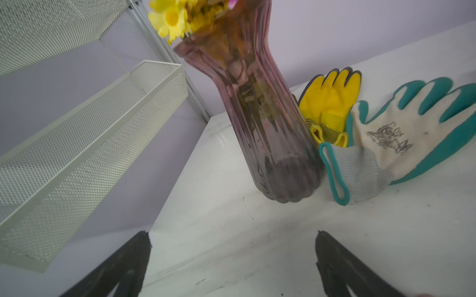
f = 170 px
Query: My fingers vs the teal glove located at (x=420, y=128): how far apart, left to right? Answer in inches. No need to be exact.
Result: Around 8 in right.
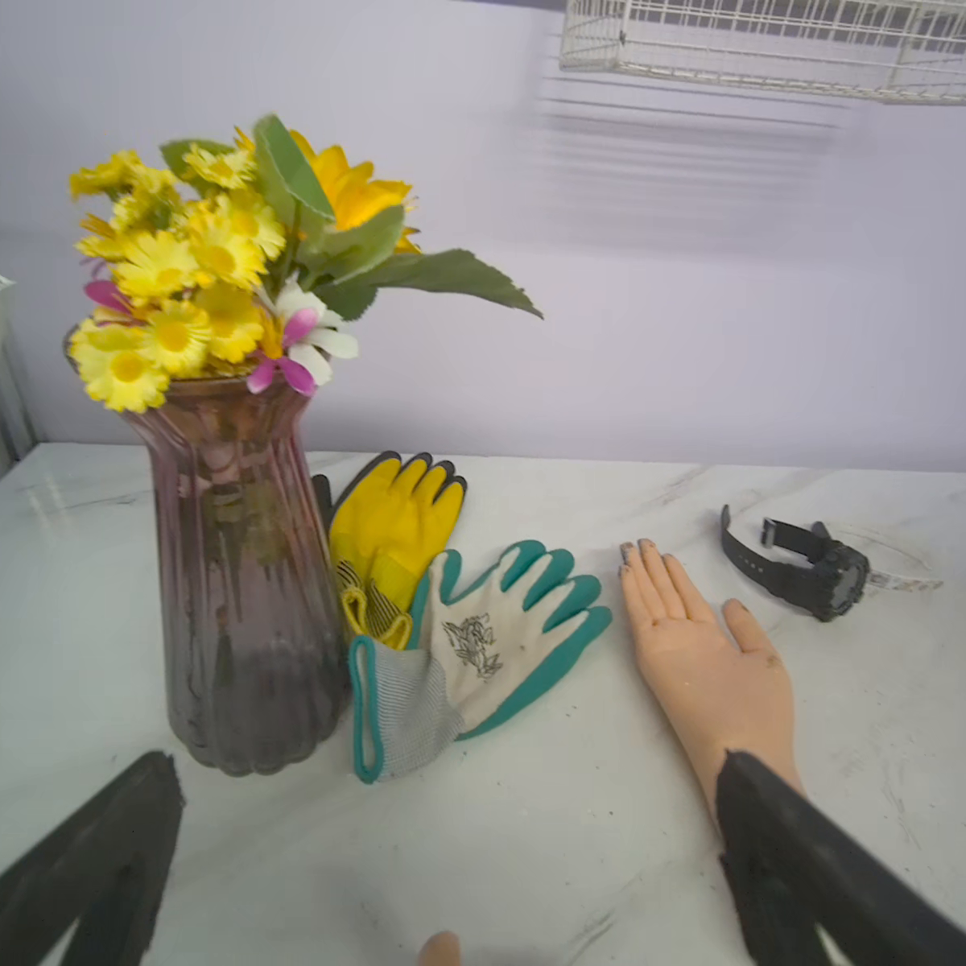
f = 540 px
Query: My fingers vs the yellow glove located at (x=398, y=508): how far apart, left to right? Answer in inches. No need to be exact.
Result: Around 2 in left.
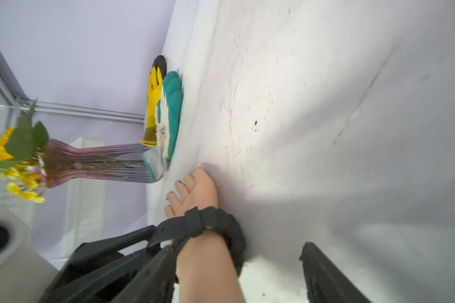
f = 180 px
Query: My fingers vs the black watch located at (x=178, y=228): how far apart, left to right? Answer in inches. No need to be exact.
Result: Around 2 in left.
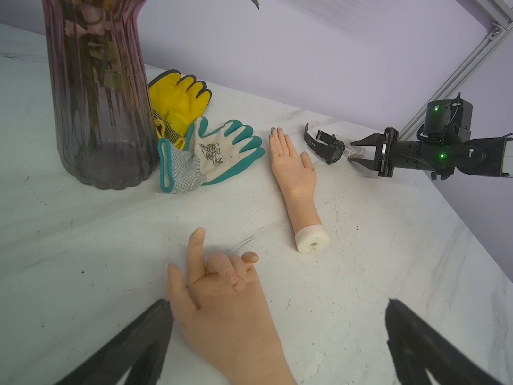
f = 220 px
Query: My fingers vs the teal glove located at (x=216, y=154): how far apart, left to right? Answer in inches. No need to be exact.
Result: Around 4 in left.
